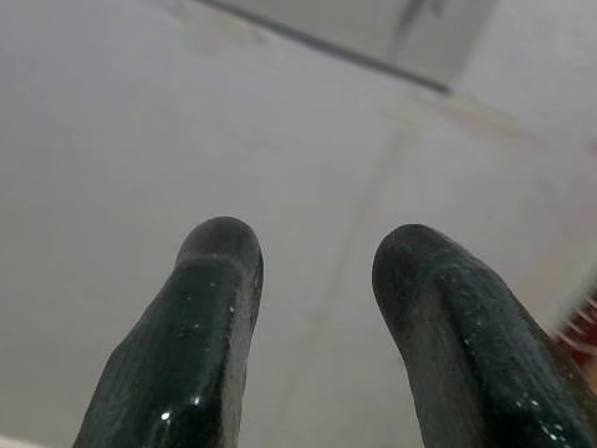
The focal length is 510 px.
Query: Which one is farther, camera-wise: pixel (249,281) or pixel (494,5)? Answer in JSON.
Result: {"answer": "pixel (494,5)"}
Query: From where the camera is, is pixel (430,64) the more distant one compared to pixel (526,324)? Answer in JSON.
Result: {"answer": true}
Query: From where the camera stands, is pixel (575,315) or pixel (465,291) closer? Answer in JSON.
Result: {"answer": "pixel (465,291)"}
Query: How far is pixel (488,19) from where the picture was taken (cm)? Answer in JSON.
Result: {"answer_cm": 48.1}
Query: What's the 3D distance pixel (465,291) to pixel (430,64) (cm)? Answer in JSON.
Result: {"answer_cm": 47.6}
